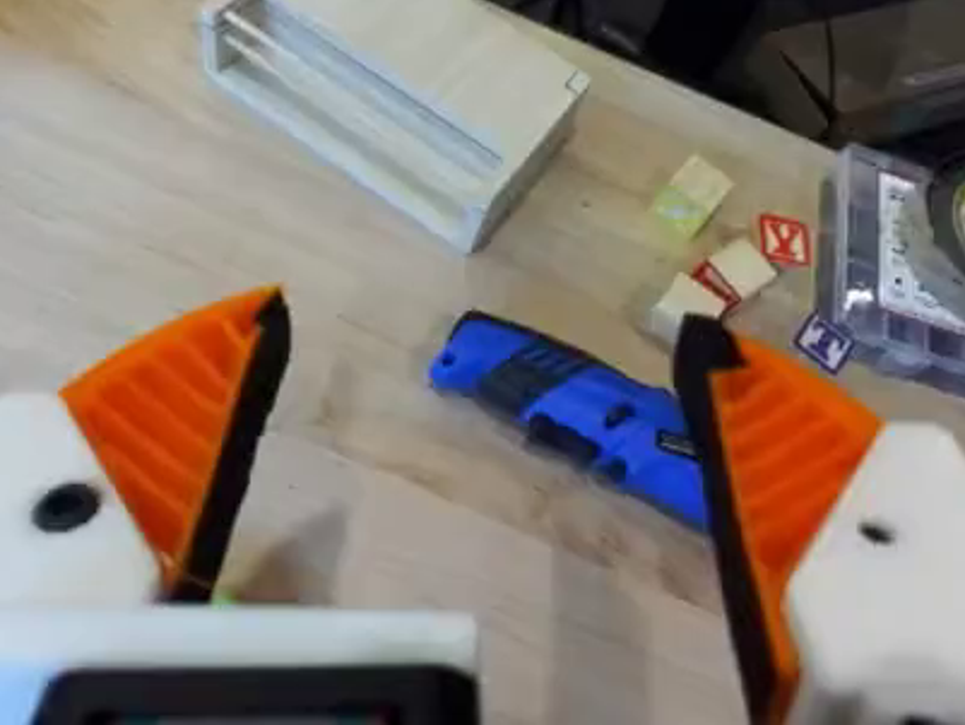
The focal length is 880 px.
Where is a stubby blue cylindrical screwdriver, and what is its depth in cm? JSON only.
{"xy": [561, 417], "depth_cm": 40.9}
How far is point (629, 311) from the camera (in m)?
0.484
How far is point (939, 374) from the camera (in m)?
0.484
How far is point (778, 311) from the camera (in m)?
0.505
